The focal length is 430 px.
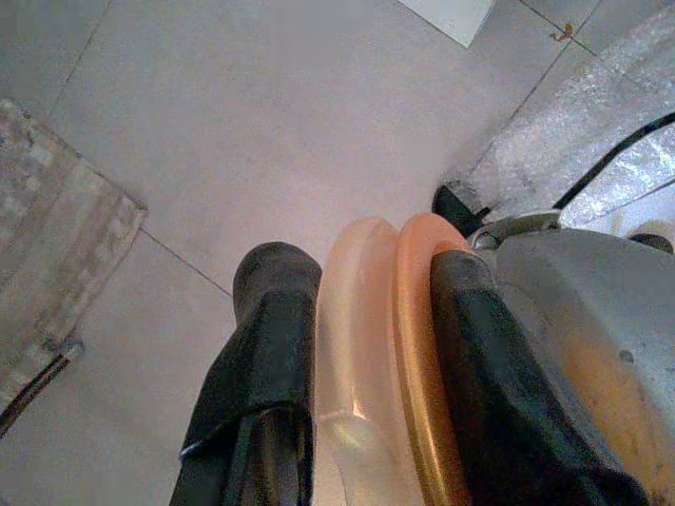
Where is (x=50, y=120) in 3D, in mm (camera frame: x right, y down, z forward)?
(-490, -222, 717)

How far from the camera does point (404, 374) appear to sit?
0.070 metres

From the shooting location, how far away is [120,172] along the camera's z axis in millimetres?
719

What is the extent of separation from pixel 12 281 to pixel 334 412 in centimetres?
95.2

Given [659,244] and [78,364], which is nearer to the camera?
[659,244]

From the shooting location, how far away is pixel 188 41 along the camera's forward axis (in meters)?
0.654

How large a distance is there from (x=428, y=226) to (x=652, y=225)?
57.3cm

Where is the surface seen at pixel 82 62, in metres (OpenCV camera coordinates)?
(-0.419, -0.308, 0.691)

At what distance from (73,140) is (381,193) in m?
0.528

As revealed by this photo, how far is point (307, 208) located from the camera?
67.5 centimetres

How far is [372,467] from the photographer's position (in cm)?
6.7

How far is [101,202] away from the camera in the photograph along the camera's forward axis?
29.05 inches

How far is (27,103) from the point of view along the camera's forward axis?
711 millimetres

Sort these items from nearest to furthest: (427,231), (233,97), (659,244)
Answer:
1. (427,231)
2. (659,244)
3. (233,97)

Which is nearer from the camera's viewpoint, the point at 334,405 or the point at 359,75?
the point at 334,405

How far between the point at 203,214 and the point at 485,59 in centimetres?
48.8

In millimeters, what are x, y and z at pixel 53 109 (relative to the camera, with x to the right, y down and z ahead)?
(-479, -239, 709)

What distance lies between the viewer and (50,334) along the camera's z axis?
2.652 ft

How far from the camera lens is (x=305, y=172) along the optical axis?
663 millimetres

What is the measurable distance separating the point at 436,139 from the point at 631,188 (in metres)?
0.247

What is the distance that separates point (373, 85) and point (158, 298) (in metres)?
0.514

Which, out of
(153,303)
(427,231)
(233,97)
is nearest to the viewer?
(427,231)
